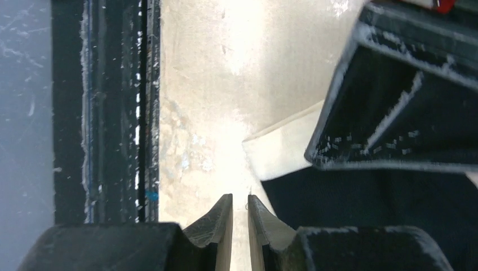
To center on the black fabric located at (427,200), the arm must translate right.
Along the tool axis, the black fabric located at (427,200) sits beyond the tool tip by 1 cm.
